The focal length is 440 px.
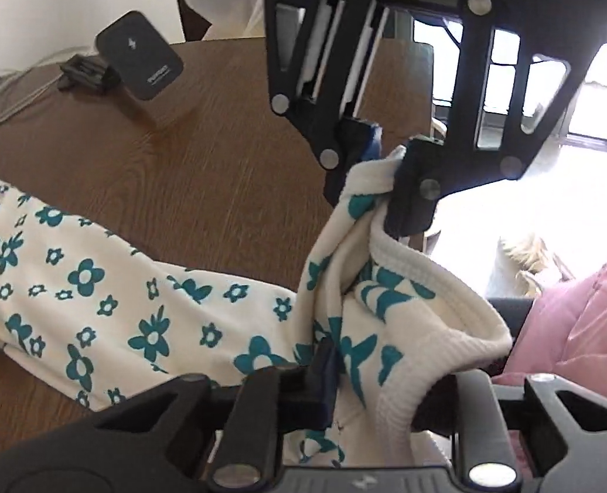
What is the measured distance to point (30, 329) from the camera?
244mm

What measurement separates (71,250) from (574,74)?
0.983 feet

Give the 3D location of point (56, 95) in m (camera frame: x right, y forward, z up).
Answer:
(-0.340, 0.502, 0.198)

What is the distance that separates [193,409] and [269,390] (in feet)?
0.058

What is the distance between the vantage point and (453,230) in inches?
45.31

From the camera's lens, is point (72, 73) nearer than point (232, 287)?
No

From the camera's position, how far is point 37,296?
0.253 m

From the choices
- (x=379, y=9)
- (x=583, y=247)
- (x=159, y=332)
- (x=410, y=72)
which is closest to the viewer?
(x=379, y=9)

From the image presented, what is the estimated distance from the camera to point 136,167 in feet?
1.181

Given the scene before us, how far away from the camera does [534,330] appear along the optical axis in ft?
1.125

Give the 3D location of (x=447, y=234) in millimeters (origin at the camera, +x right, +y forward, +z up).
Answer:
(389, 1146, 32)

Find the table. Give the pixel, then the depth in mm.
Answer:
(201, 185), 329 mm

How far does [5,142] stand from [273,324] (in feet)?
1.547

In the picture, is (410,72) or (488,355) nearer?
(488,355)

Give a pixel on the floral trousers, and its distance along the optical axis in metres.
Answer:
[90, 308], 0.249 metres

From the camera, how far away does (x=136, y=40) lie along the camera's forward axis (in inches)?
14.55

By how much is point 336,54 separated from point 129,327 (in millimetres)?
189

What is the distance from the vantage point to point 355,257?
5.54 inches

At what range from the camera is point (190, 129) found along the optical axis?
0.381 m
